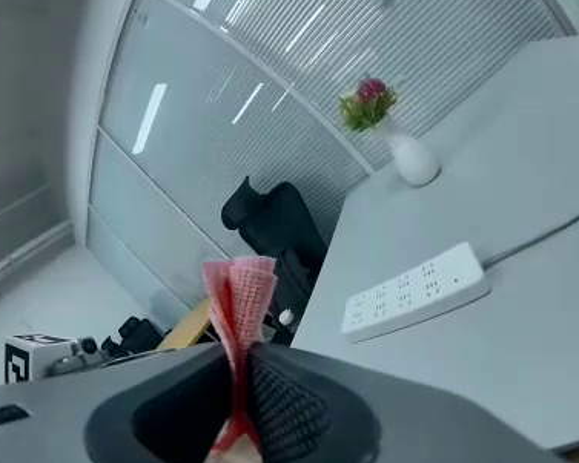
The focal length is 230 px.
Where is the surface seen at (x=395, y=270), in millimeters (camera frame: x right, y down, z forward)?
(208, 75, 444)

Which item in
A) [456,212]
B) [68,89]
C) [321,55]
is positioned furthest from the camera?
[68,89]

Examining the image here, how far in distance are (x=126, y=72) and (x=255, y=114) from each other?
3.278 feet

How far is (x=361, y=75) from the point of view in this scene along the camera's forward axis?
873 mm

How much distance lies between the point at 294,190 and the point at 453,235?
2.491ft

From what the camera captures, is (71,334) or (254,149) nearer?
(254,149)

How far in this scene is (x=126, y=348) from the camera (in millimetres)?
2430

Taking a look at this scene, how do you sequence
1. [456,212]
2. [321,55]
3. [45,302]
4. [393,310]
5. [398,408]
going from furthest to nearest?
1. [45,302]
2. [321,55]
3. [456,212]
4. [393,310]
5. [398,408]

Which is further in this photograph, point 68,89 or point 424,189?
point 68,89

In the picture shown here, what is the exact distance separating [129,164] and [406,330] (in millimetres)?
1959

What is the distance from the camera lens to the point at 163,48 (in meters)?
0.984

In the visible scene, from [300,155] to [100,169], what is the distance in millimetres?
1856

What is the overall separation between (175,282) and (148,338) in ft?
4.498

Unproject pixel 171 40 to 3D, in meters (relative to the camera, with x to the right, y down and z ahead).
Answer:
(-0.605, -1.081, 0.955)

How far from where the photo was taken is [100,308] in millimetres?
2509

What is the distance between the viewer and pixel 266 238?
128.5 cm

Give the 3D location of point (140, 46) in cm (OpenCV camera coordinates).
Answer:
(-85.4, -115.9, 99.8)

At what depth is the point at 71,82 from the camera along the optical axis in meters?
1.197

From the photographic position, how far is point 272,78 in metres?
0.971

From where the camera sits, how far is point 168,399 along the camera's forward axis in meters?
0.058

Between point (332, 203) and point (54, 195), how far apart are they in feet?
11.819

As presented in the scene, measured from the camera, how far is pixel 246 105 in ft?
3.508

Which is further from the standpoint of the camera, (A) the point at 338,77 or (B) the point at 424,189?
(A) the point at 338,77
